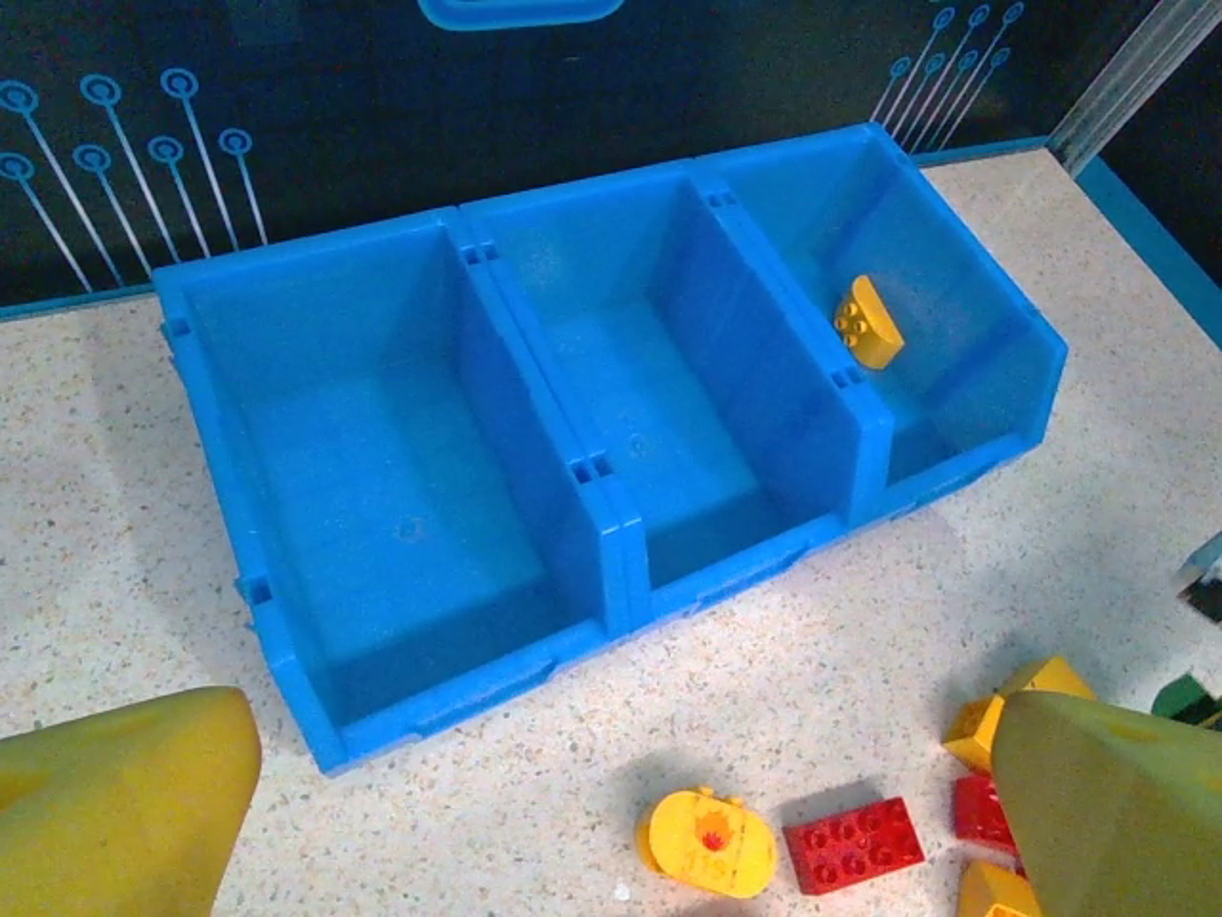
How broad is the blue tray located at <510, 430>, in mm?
243 millimetres

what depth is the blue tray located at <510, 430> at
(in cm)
Somewhere near 40.4 centimetres.

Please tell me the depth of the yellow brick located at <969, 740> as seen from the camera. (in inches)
It's roughly 16.0 inches from the lens.

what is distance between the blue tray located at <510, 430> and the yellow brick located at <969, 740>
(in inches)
Straight line: 12.0 inches.

